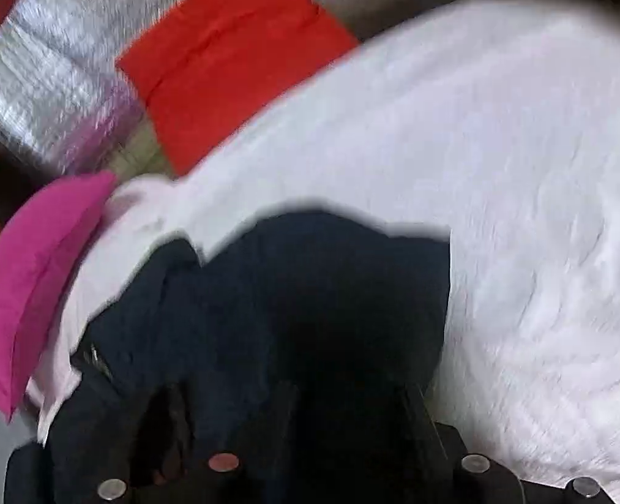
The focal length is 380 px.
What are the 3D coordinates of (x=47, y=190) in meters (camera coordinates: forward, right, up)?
(0.495, -0.424, 0.110)

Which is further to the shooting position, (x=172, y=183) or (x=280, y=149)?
(x=172, y=183)

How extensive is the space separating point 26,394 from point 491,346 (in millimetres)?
771

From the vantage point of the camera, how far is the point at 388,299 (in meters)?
0.18

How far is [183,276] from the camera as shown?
0.940 feet

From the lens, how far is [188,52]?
1.967 feet

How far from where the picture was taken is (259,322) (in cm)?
20.5

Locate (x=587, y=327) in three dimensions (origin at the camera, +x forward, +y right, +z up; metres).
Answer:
(0.127, 0.118, -0.030)

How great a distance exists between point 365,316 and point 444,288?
43 mm

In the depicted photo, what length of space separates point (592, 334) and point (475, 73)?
0.836 ft

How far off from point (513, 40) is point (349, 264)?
0.971ft

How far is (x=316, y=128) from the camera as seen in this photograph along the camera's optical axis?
382 mm

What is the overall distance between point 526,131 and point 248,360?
0.23 metres

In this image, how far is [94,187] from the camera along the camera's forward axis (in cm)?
45.7

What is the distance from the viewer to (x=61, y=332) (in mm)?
485

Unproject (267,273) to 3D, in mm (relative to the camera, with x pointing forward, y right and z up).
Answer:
(219, -25, -12)

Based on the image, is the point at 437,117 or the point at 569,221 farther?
the point at 437,117

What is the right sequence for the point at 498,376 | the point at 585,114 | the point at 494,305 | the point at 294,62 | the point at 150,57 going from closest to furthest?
the point at 498,376 < the point at 494,305 < the point at 585,114 < the point at 294,62 < the point at 150,57

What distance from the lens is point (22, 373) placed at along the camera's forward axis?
0.42 meters

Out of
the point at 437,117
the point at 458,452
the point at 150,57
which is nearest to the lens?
the point at 458,452

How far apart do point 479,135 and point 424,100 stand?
8.6cm

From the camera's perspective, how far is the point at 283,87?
54.6 cm

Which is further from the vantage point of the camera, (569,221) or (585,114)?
(585,114)
